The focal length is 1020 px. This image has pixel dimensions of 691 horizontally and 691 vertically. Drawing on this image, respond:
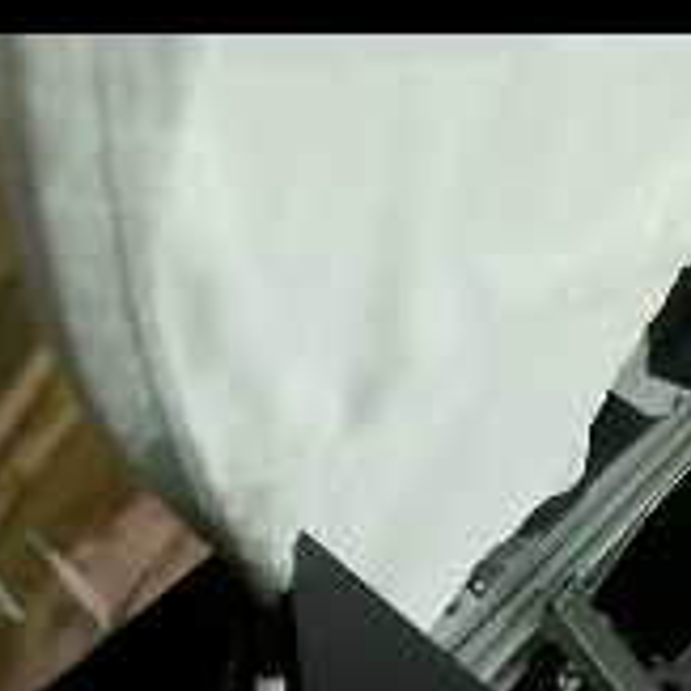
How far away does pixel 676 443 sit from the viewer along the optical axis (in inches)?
27.55

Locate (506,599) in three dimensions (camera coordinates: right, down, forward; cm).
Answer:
(9.0, 14.2, 56.7)

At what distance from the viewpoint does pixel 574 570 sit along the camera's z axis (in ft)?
1.959

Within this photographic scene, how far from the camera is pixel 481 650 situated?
0.538m

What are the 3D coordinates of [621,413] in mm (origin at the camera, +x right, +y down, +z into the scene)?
(147, 37, 555)

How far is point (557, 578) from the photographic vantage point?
0.586 m

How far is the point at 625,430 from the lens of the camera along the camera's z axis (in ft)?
1.847

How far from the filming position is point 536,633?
1.910 ft

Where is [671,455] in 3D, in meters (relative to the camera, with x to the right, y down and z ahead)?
(0.216, 0.074, 0.692)

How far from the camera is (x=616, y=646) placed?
56.7 cm

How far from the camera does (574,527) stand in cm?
60.5

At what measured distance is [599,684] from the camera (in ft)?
1.783
